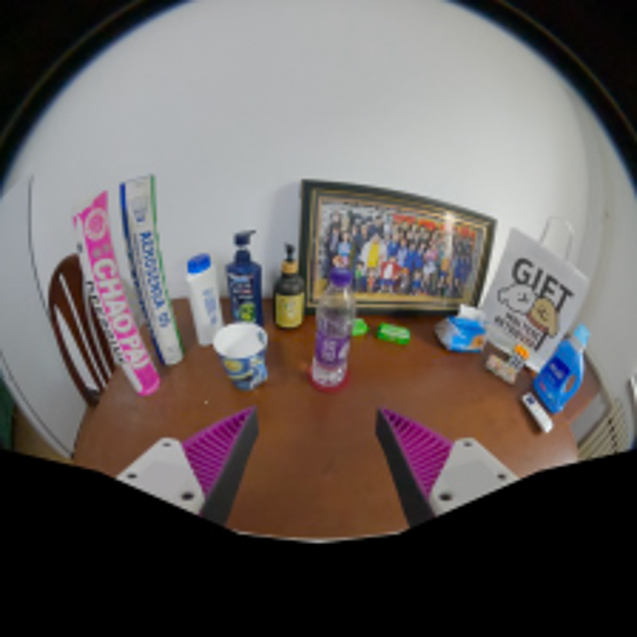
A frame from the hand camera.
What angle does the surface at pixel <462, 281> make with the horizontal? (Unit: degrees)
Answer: 79
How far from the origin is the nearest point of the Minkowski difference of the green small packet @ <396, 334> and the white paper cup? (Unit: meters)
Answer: 0.29
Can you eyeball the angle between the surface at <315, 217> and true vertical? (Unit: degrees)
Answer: 9
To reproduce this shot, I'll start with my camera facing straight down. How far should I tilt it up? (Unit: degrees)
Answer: 55
